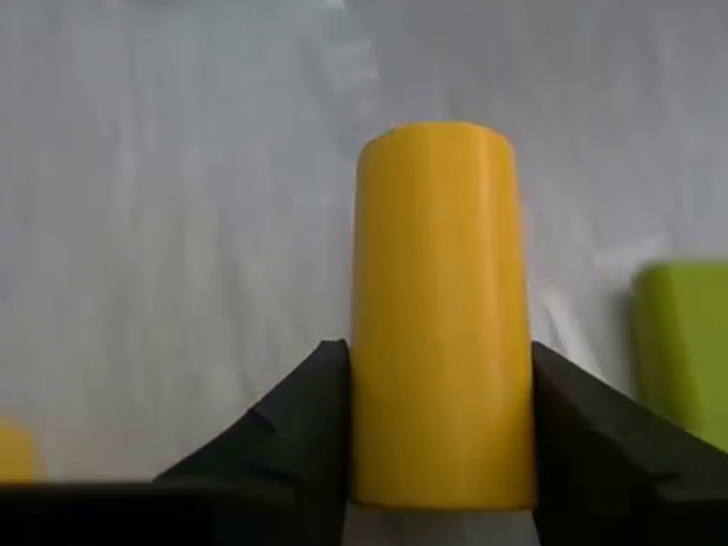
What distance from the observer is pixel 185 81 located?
0.154 m

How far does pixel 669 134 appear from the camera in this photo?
0.451ft

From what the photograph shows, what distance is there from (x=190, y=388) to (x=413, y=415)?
0.061 m

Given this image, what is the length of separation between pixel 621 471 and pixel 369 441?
0.116ft

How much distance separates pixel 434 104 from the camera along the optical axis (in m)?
0.145

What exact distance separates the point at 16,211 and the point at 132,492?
0.132 metres

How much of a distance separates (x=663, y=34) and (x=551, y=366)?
11.1 centimetres

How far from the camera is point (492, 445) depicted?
0.079 metres

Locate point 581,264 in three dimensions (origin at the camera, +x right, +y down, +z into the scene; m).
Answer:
(0.049, -0.002, 0.127)

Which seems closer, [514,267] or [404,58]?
[514,267]

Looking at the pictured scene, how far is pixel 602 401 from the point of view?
0.250ft

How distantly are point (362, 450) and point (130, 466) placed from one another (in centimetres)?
5.9

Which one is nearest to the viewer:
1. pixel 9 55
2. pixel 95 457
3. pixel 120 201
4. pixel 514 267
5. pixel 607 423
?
pixel 607 423

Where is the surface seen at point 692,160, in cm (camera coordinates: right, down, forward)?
(7.9, -2.7, 13.4)

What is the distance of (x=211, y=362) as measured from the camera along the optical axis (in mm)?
125

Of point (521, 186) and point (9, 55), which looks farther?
point (9, 55)

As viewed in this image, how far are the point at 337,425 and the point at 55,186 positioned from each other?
0.108 metres

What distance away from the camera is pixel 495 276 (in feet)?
0.288

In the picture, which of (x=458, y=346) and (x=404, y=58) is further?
(x=404, y=58)

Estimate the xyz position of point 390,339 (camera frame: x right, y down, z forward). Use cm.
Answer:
(0.4, 1.0, 8.7)

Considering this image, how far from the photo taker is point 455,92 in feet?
0.480

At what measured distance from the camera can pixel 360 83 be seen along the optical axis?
15.0 centimetres

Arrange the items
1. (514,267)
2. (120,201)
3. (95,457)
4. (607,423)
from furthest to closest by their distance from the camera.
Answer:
(120,201), (95,457), (514,267), (607,423)
